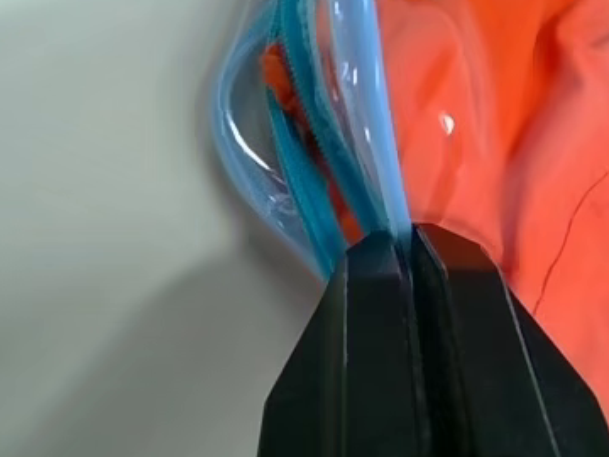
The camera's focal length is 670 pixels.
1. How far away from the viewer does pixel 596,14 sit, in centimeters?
~14.4 cm
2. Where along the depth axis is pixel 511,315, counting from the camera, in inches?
~2.8 in
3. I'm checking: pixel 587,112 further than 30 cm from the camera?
no
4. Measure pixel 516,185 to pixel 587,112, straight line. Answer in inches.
~1.1 in
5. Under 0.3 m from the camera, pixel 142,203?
yes
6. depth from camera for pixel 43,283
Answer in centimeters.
~11.0 cm
